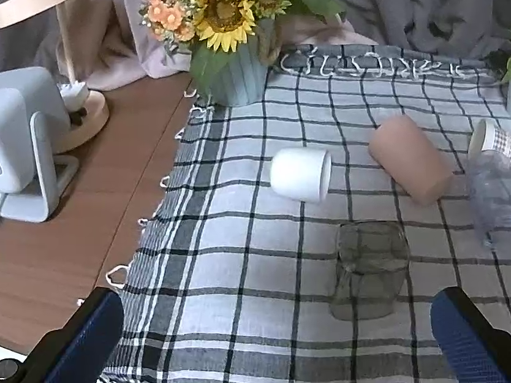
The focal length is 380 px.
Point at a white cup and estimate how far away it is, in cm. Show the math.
Location: (301, 173)
Opposite edges: (296, 200), (303, 147)
Apparent size = √((303 − 296)² + (200 − 147)²) = 53 px
Real size ≈ 6.4 cm
Depth = focal length × real size / apparent size = 380 × 6.4 / 53 = 45.9 cm
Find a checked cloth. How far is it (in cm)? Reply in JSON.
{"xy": [257, 337], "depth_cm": 34.6}
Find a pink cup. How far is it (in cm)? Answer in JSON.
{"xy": [410, 158], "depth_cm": 45.0}
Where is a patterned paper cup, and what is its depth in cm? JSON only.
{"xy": [502, 146], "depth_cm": 46.6}
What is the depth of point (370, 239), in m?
0.319
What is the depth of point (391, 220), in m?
0.448
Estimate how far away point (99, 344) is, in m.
0.085
